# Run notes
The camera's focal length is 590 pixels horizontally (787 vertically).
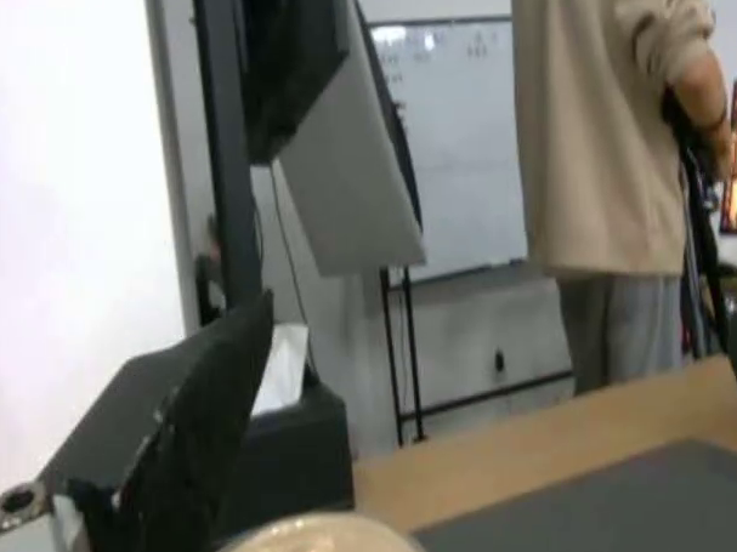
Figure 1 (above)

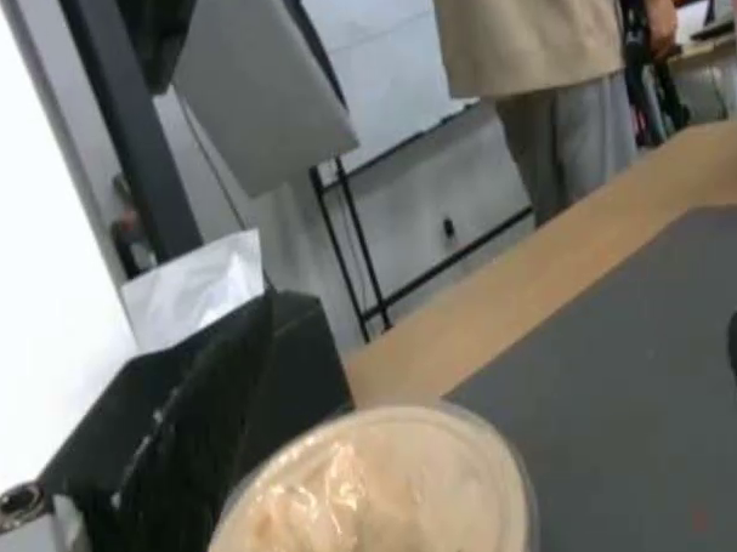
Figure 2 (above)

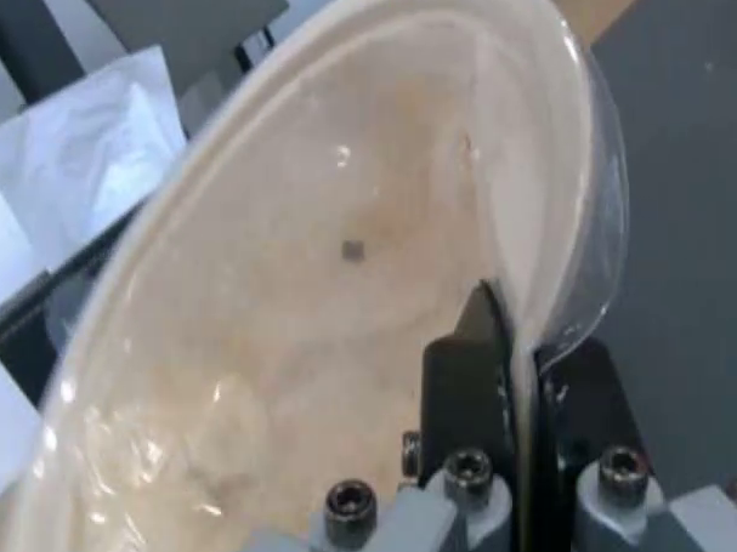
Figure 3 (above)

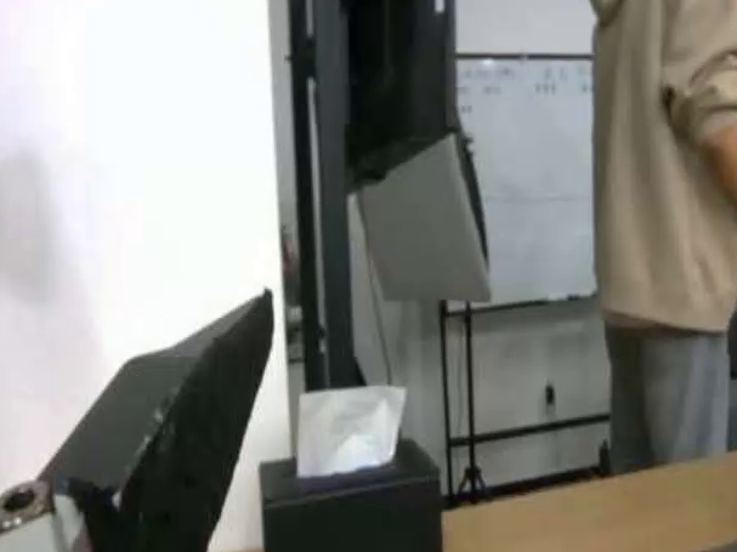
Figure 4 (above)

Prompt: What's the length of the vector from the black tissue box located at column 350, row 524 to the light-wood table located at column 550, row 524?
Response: About 28.8 cm

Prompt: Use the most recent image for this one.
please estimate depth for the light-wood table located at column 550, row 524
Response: About 76.5 cm

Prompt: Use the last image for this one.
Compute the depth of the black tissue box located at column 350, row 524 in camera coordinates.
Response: About 67.0 cm

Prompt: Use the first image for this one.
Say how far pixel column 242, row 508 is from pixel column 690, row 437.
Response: About 52.8 cm

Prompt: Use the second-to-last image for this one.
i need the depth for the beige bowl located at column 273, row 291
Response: About 20.7 cm

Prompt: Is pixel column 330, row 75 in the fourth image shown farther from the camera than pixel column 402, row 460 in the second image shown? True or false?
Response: True

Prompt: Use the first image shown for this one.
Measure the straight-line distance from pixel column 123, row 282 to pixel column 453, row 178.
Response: About 235.4 cm

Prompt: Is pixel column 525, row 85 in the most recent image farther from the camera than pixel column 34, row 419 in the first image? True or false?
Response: True

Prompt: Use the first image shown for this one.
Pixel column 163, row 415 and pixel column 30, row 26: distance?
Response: About 76.8 cm

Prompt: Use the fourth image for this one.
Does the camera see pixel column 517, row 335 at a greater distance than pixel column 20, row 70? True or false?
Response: True

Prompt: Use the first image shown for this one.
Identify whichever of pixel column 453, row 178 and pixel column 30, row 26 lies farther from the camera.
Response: Pixel column 453, row 178

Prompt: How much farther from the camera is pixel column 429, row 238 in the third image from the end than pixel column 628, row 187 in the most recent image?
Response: 189.0 cm

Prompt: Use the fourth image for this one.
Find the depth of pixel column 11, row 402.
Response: About 76.8 cm

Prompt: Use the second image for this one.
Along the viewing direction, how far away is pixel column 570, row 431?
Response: About 39.0 cm

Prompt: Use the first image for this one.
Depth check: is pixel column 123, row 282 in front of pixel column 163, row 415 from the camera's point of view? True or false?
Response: False

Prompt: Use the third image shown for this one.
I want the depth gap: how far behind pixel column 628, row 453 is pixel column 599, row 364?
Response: About 2.3 cm

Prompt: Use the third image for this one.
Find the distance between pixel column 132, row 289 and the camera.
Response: About 21.7 cm

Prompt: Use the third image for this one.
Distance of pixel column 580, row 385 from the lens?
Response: About 10.9 cm

